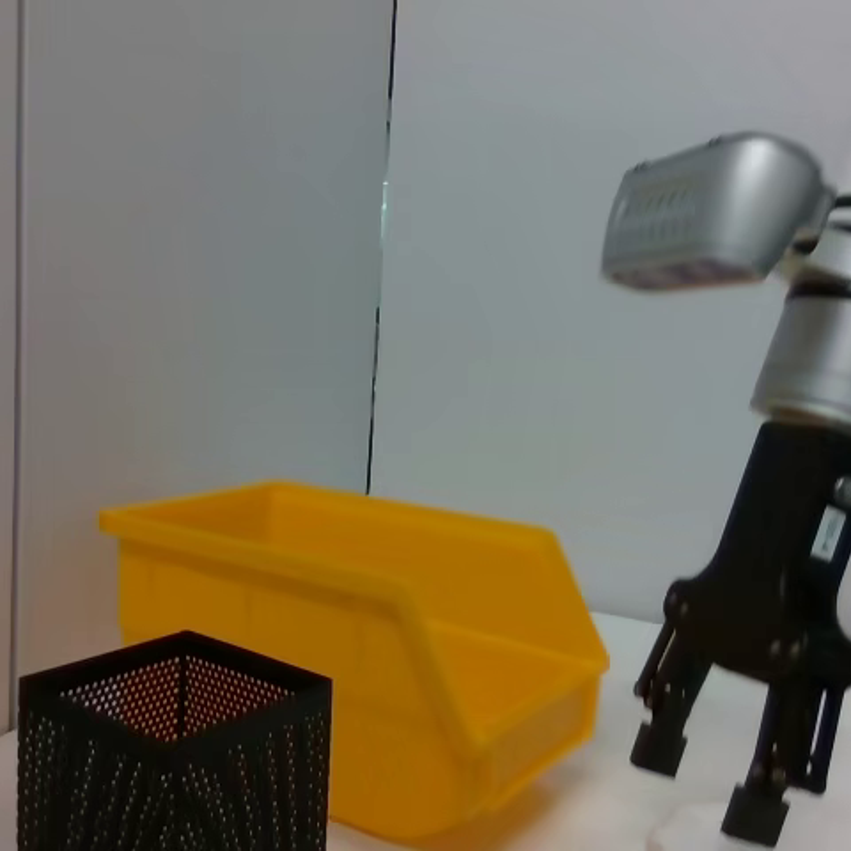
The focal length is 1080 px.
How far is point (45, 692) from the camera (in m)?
0.336
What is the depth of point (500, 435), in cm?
86.8
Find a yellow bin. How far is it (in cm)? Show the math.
Location: (447, 624)
Opposite edges: (120, 620), (595, 706)
Apparent size = √((595 - 120)² + (706 - 620)²) = 483 px
Real size ≈ 23.4 cm
Distance from the camera = focal length · real size / apparent size = 1080 · 23.4 / 483 = 52.3 cm
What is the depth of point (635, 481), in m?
0.828
